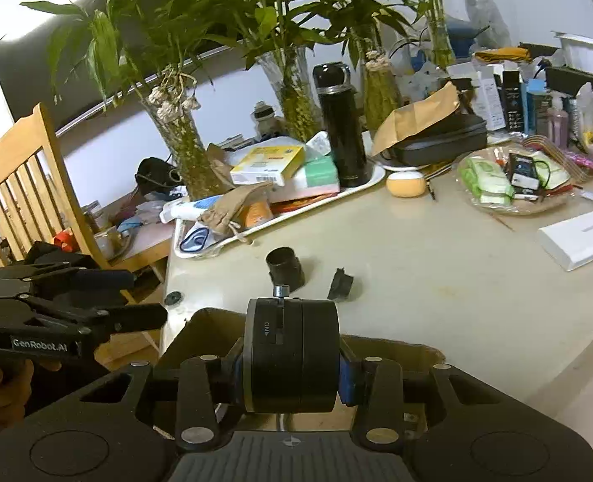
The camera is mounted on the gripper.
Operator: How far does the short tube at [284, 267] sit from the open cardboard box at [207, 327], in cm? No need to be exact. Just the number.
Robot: 13
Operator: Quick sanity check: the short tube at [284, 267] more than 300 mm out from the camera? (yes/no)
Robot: Yes
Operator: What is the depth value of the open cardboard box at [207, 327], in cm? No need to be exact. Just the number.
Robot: 31
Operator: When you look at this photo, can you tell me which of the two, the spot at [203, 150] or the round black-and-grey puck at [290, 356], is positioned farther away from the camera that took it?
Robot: spot at [203, 150]
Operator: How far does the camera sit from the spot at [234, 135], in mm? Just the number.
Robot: 1142
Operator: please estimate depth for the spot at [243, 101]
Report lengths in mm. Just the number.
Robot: 1104
